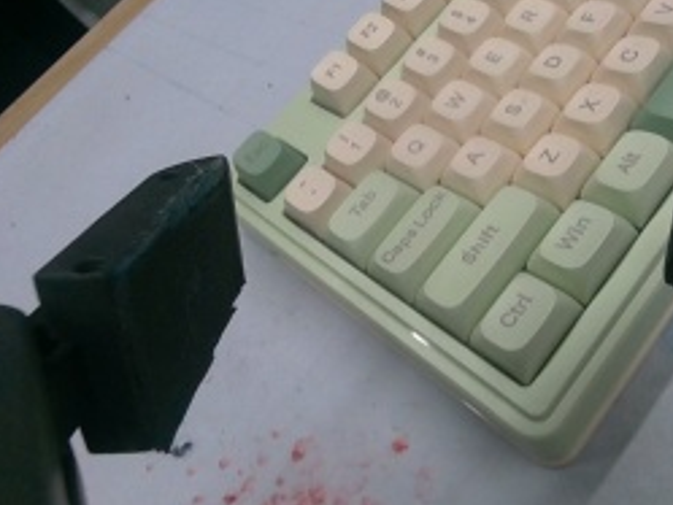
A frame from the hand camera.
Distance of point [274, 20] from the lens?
31.2 centimetres
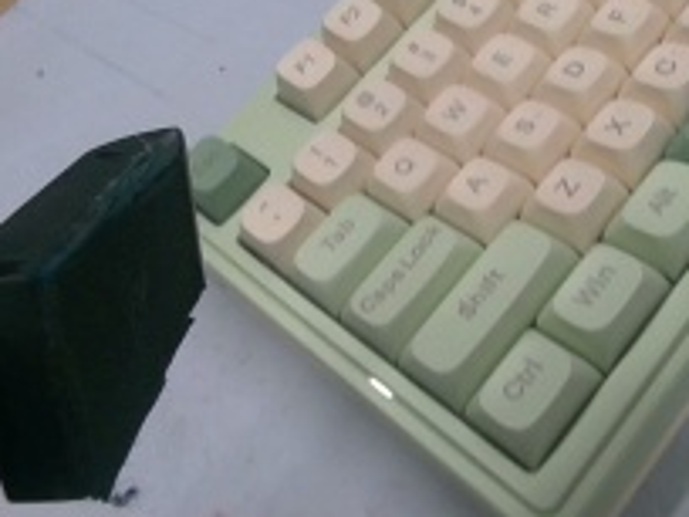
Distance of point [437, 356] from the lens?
14.6 centimetres
